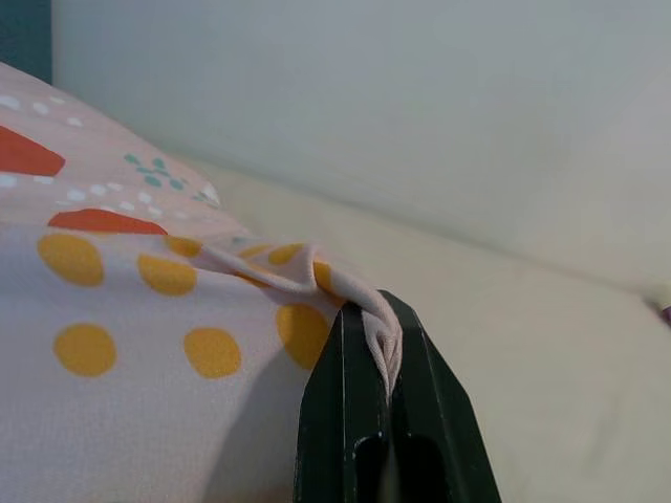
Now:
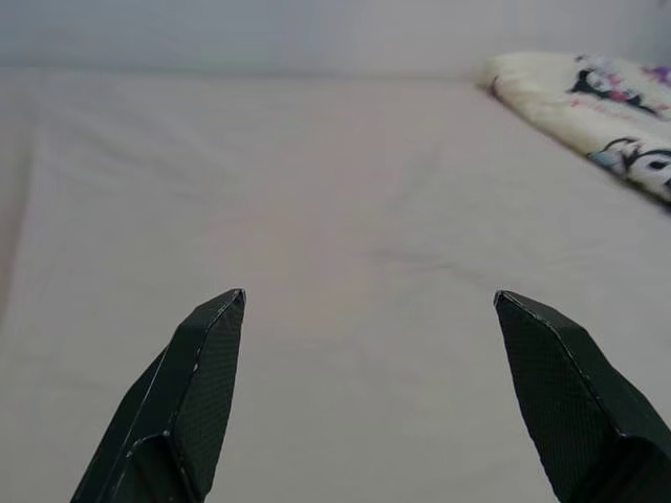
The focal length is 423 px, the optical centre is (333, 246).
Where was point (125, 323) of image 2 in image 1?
out of view
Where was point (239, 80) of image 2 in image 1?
[421, 249]
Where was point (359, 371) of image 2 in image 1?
out of view
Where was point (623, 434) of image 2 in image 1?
on the gripper
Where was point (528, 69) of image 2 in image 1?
out of view
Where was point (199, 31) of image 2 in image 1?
[400, 198]
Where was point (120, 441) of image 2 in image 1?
on the gripper
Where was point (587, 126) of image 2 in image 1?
out of view
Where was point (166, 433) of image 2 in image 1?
on the gripper
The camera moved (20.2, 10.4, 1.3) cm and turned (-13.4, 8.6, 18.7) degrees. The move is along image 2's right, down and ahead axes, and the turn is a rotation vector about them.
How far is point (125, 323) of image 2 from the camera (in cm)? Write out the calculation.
Match in image 1: out of view, so can't triangulate
Estimated depth ≈ 34.8 cm
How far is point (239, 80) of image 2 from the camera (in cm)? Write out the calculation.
Match in image 1: (421, 249)
Lens distortion: small
Corrected for the turn = (421, 249) rotated by (13.4, -8.6, -18.7) degrees = (339, 132)
Disparity in x = 339 - 239 = 100 px
Pixels from centre = 339 - 333 = 6 px
Depth = (focal length * move right - pixels from centre * move ahead) / disparity = (423 * 20.2 - 6 * 1.3) / 100 = (8544.6 - 7.8) / 100 = 8536.8 / 100 = 85.4 cm
